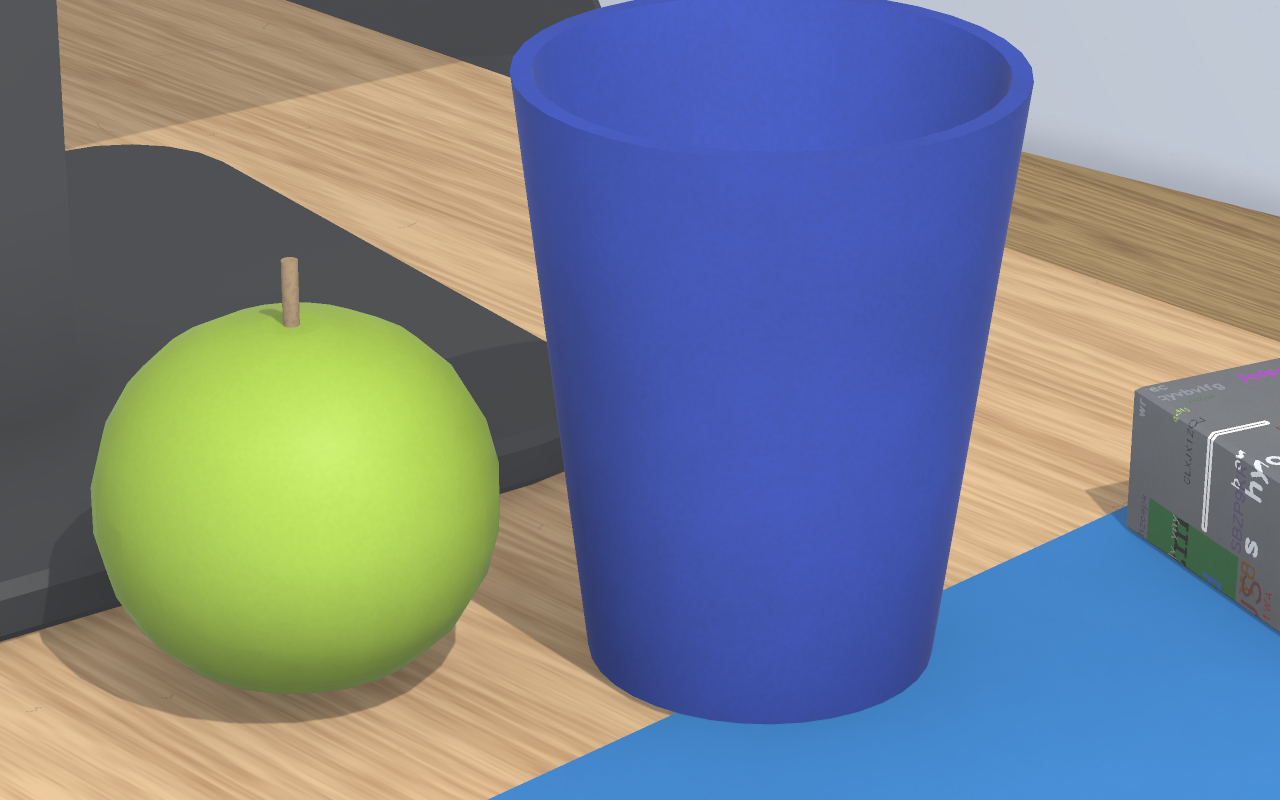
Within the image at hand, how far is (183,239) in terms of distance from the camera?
0.73 meters

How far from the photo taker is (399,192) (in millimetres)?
779

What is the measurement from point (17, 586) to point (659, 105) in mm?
123

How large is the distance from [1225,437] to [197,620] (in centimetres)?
16.5

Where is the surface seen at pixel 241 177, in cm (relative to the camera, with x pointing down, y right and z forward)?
(-4.4, -7.8, 75.7)

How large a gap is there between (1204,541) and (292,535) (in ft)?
0.50

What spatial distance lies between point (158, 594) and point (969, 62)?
143 mm

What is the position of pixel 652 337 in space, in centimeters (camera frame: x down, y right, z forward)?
(-0.9, 0.2, 54.4)

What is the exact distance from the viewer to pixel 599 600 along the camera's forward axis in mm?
579

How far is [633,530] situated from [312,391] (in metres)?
0.05

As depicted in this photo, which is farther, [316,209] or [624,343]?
[316,209]

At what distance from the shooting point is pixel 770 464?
0.55 meters

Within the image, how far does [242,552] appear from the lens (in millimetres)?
551

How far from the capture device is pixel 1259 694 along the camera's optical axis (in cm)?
58.2

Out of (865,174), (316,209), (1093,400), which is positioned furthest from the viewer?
(316,209)

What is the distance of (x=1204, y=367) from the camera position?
0.70 meters

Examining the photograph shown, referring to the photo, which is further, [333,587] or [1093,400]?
[1093,400]

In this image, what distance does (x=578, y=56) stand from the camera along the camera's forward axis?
1.899 feet

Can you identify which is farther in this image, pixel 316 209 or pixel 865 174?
pixel 316 209

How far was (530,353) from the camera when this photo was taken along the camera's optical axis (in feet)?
2.22

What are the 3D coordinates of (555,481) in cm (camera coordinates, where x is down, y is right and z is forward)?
(1.4, -1.4, 65.3)

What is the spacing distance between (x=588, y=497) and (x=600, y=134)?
6.3 cm

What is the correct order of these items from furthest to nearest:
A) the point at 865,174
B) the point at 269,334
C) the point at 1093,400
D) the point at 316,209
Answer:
the point at 316,209
the point at 1093,400
the point at 269,334
the point at 865,174
